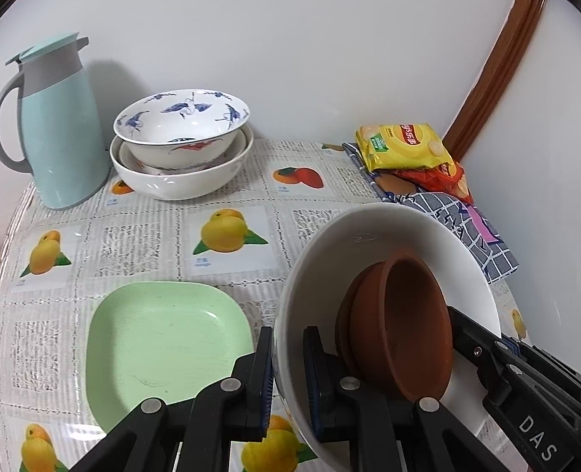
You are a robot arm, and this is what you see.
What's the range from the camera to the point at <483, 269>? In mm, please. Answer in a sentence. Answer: I'd estimate 367 mm.
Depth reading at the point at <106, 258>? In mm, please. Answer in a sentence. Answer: That's 238 mm.
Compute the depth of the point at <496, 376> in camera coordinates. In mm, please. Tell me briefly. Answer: 75 mm or so.
